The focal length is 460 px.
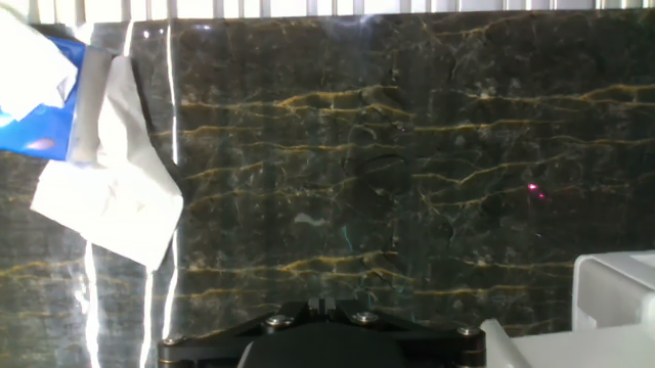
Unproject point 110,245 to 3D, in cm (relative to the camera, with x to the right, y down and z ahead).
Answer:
(-19.5, 5.9, 41.1)

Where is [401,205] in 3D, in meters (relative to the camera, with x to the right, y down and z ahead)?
(0.063, 0.023, 0.407)

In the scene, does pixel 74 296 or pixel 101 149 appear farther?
pixel 74 296

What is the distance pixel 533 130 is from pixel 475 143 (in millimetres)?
50

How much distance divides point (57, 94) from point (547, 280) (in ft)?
1.416

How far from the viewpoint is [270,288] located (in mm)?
417

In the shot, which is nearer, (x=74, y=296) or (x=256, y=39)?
(x=256, y=39)

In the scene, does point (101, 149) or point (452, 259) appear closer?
point (101, 149)

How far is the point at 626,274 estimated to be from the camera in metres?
0.354

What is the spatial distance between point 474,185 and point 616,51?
16.2cm

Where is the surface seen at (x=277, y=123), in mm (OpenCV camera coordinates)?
(-46, -49, 401)

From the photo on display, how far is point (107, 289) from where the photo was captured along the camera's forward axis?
16.49 inches

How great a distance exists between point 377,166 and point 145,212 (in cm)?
20.4

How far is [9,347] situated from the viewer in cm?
42.6

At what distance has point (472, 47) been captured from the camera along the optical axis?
392mm

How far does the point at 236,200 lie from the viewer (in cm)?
40.9

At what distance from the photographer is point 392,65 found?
0.395m

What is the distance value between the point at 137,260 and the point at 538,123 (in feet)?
1.215

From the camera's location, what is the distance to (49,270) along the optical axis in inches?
16.44

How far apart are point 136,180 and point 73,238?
0.094 meters

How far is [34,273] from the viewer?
41.8 centimetres
